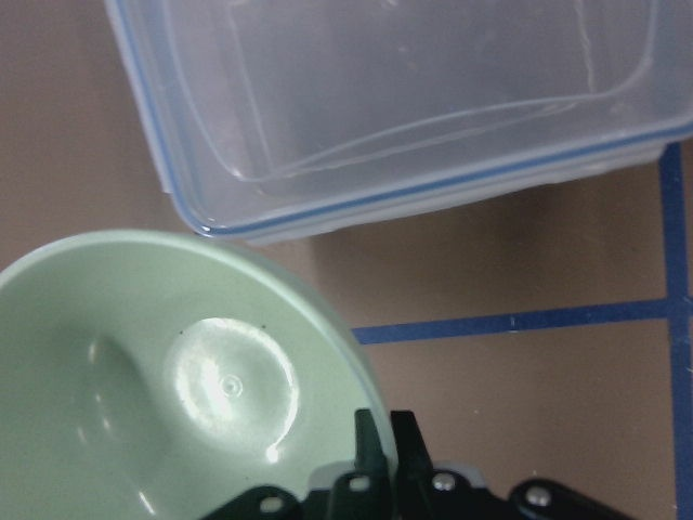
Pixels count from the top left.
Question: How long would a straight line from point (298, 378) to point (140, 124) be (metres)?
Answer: 0.175 m or so.

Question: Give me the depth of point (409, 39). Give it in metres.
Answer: It's about 0.240 m away.

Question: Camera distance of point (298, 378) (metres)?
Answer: About 0.192 m.

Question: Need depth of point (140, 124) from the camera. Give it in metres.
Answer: Maybe 0.276 m.

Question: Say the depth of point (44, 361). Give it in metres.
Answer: Maybe 0.176 m.

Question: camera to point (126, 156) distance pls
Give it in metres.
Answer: About 0.282 m from the camera.

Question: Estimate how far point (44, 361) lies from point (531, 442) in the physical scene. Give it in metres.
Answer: approx 0.236 m

